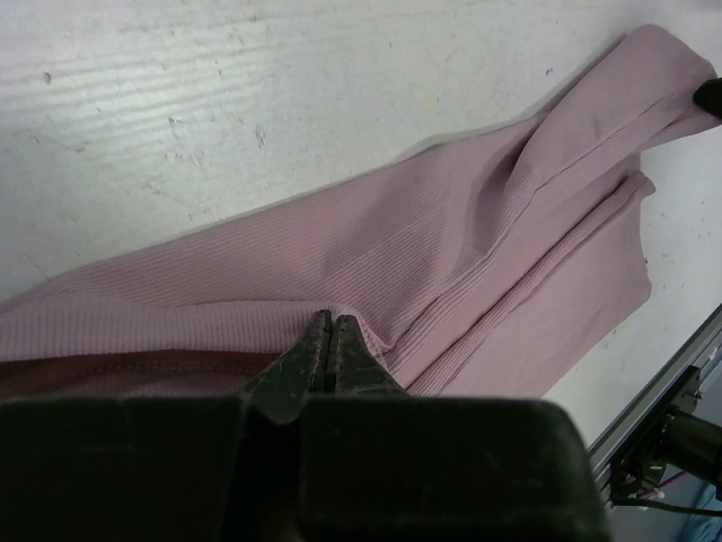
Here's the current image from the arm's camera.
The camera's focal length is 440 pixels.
Q1. How far does the spot at <314, 213> lie from the point of view of this shot (cm)?
A1. 19.1

Q2. Relative to the camera, is the spot at <627, 443> nearer than the spot at <498, 288>?
A2. No.

Q3. How distant is the fabric located at <307, 269> from the spot at <709, 396> (cm)?
A3. 70.8

